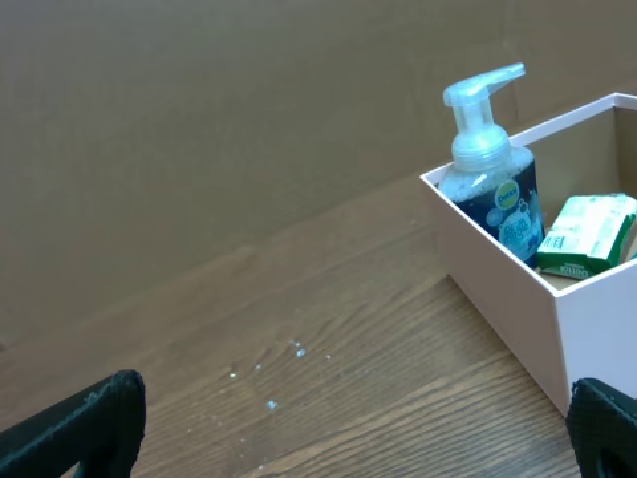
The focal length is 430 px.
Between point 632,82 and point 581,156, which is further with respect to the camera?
point 632,82

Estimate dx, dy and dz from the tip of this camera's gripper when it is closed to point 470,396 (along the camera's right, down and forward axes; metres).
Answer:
(0.092, 0.070, 0.182)

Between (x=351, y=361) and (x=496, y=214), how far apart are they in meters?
0.164

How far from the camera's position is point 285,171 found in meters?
0.597

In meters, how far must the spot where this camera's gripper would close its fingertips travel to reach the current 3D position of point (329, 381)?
0.258

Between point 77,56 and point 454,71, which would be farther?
point 454,71

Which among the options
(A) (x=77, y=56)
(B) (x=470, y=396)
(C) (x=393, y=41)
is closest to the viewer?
(B) (x=470, y=396)

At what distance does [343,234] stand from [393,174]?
143 millimetres

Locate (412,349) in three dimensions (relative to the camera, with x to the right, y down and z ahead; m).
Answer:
(0.074, 0.087, 0.333)

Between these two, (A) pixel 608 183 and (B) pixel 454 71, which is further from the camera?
(B) pixel 454 71

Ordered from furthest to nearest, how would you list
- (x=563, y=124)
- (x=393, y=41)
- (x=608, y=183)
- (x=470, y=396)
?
(x=393, y=41) → (x=608, y=183) → (x=563, y=124) → (x=470, y=396)

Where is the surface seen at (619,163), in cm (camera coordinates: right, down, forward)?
(27.3, -6.8, 36.4)

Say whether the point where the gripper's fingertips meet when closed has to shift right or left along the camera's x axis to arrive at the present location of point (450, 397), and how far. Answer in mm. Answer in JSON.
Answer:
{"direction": "right", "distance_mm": 80}

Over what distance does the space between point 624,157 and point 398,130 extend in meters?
0.299

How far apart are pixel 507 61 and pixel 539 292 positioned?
1.614 feet

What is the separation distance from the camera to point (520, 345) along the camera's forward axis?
0.264 metres

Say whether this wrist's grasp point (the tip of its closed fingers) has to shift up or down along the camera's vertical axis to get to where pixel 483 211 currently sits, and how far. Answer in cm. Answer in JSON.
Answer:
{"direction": "up", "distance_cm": 5.4}

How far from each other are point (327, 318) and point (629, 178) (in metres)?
0.305

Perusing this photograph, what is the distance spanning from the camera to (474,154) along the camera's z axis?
0.990ft

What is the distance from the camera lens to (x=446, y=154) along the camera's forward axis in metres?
0.623

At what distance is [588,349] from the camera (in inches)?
7.99

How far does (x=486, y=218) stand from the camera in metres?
0.314

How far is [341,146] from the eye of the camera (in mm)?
593

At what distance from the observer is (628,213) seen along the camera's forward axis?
12.65 inches

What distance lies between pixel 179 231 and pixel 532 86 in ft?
1.784

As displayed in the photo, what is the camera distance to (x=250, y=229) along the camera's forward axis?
0.626 metres

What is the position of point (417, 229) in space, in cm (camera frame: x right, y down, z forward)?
(11.3, -1.1, 48.2)
